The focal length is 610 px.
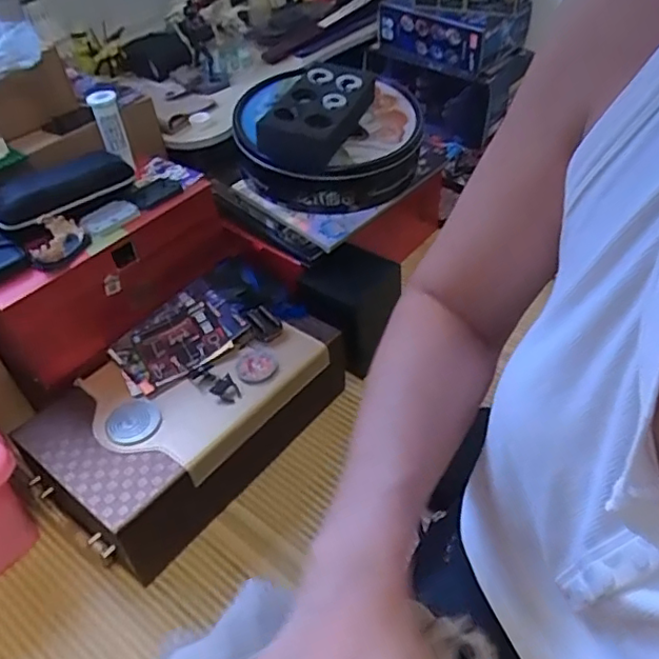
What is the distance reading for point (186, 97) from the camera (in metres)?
0.920

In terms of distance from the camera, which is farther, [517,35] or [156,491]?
[517,35]

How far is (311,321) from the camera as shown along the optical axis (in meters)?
0.754

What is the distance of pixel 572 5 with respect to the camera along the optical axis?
0.279 meters

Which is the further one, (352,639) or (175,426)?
(175,426)

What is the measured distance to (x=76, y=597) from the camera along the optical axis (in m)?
0.642

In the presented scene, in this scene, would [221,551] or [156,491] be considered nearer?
[156,491]

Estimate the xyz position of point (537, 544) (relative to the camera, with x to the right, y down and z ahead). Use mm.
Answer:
(114, 118, 332)

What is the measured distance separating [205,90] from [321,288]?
0.400 metres

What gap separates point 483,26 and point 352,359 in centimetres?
58.1

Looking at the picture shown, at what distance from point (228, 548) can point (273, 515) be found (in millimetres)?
62

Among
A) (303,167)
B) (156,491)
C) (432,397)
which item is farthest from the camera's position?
(303,167)

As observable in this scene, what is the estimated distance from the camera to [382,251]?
100.5 centimetres

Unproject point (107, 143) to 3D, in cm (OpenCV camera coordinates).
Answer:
(-27.5, -23.0, 75.2)

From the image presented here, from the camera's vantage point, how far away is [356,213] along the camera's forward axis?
793 millimetres

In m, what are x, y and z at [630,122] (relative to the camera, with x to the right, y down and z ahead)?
(0.122, -0.084, 0.247)

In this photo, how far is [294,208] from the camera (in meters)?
0.788

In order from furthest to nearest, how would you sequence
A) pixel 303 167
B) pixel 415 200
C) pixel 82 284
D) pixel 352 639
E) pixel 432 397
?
pixel 415 200, pixel 303 167, pixel 82 284, pixel 432 397, pixel 352 639

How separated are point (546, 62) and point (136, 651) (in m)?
0.623

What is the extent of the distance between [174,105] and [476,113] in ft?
1.612

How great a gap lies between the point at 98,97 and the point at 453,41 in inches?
22.53

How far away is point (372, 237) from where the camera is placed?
0.976 metres

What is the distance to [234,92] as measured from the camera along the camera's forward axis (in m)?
0.932
